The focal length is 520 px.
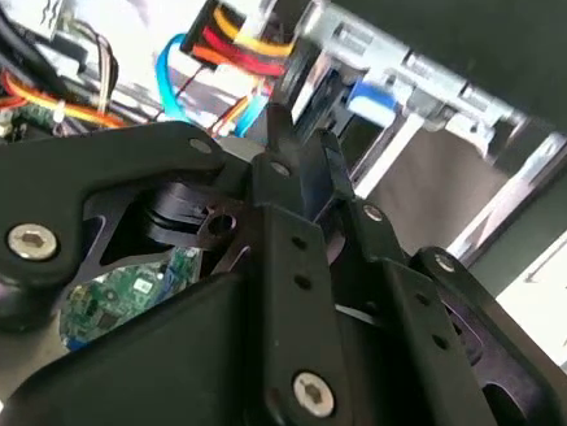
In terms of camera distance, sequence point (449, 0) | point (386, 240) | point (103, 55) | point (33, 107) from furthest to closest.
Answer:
point (33, 107)
point (103, 55)
point (449, 0)
point (386, 240)

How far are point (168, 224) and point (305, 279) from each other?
0.036m

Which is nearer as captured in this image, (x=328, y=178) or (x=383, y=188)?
(x=328, y=178)

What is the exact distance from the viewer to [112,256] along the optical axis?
0.102m

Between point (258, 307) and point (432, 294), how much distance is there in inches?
1.54

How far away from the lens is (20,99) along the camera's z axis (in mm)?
296

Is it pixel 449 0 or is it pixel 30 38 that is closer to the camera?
pixel 449 0

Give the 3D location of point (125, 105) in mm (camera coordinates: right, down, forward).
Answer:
(-109, -74, 345)

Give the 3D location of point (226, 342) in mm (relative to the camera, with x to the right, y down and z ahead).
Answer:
(-8, 19, 76)

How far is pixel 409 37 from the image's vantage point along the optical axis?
0.494 feet

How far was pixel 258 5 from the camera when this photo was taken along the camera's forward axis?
0.151 meters

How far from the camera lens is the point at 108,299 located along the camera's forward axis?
1.401 feet

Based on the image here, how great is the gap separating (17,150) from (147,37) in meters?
0.264

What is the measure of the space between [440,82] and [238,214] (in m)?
0.088

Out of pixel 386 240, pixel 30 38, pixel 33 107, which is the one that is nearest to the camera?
pixel 386 240

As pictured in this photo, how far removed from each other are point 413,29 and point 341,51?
2.2 centimetres

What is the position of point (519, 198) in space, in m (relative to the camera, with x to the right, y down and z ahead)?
(0.084, -0.006, 0.186)

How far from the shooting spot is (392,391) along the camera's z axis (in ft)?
0.273

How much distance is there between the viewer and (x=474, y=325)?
10.9 centimetres

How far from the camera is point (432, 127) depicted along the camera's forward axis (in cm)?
18.5

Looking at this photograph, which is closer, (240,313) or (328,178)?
(240,313)

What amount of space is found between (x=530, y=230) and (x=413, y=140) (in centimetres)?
14.4

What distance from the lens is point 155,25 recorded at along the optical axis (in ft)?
1.037
